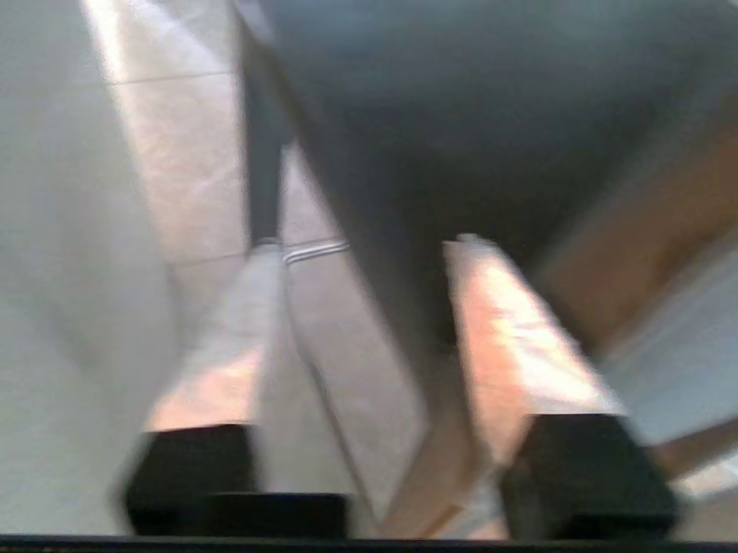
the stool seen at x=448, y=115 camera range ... 30.5 cm
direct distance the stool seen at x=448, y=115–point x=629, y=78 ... 13.8 cm
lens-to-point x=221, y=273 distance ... 88.3 cm
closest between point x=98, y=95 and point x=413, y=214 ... point x=413, y=214
